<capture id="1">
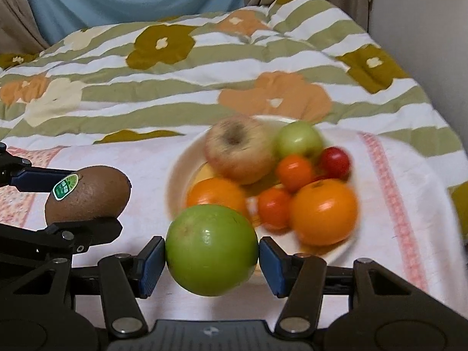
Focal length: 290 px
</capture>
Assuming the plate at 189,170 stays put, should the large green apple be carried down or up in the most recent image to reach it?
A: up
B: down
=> A: up
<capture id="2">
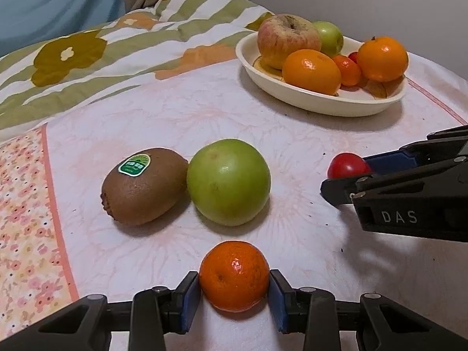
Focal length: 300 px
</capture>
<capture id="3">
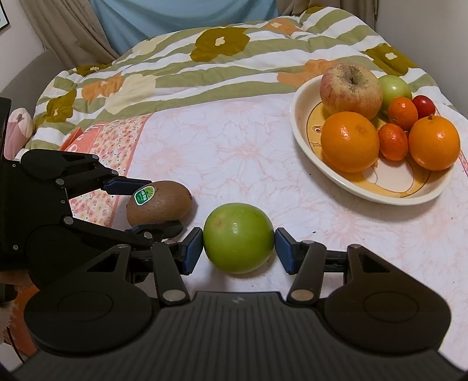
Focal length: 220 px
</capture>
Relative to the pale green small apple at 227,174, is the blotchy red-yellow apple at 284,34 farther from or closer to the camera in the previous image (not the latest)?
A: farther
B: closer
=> A: farther
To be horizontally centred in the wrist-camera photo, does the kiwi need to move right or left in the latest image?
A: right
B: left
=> A: right
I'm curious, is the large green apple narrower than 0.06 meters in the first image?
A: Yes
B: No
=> A: Yes
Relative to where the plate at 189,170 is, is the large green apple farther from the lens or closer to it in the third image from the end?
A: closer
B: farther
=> A: closer
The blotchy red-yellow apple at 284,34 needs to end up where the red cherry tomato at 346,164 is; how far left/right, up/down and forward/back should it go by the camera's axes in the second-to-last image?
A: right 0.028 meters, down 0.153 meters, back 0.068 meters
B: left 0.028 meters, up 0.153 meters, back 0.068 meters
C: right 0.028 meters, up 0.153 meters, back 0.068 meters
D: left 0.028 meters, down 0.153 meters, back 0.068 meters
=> A: right 0.028 meters, down 0.153 meters, back 0.068 meters
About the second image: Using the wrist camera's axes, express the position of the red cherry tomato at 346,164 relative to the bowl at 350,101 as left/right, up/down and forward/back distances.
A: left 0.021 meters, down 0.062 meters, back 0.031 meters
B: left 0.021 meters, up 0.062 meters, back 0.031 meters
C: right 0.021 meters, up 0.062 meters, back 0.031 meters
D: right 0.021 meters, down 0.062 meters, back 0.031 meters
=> A: left 0.021 meters, down 0.062 meters, back 0.031 meters
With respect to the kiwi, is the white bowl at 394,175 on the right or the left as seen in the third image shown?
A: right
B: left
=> A: right
